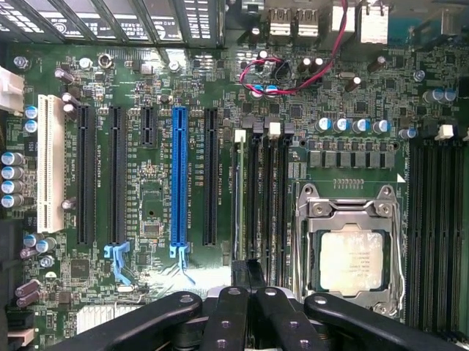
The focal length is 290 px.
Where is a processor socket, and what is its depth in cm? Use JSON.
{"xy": [352, 259], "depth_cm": 19.5}
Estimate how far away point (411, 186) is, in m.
0.20
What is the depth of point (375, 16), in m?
0.17
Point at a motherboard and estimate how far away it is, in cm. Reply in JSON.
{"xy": [153, 213], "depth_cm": 19.5}
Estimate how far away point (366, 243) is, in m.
0.20
